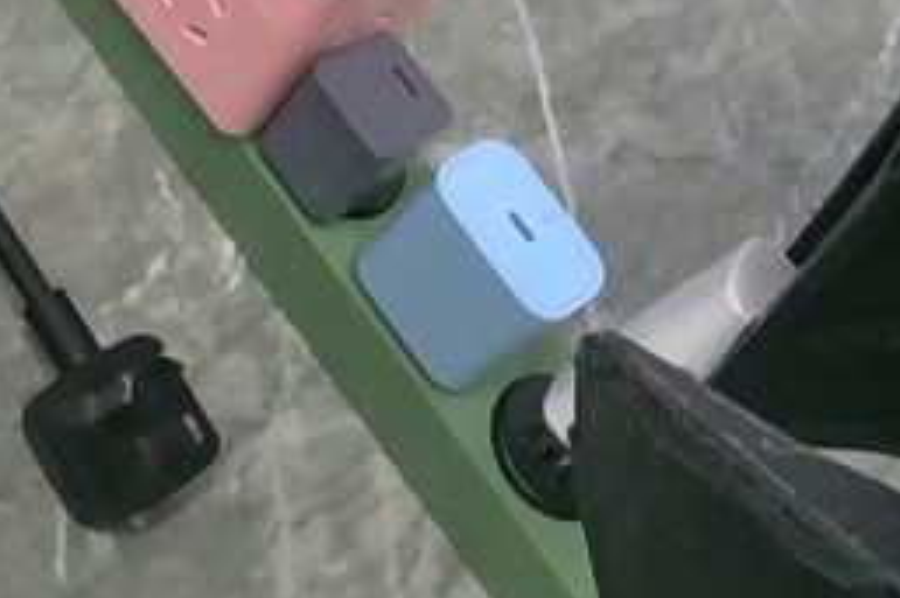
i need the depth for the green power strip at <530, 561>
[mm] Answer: 320 mm
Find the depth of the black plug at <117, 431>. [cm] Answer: 29.8 cm
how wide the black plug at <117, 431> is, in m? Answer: 0.036 m
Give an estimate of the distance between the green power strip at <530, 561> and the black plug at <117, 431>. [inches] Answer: 4.0 in
